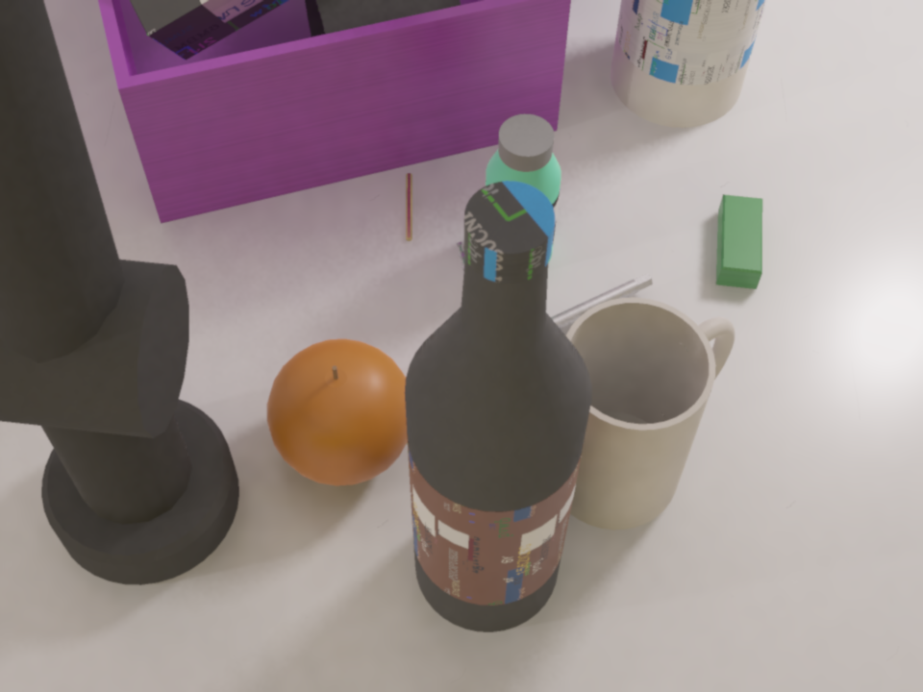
How far from the camera would you say the bottle at (495, 424) is? Answer: 48.6 centimeters.
please estimate depth for the mug at (641, 385) Answer: 69.2 centimeters.
Who's farther from the camera here, the spot at (571, 331) or the spot at (143, 311)? Answer: The spot at (571, 331).
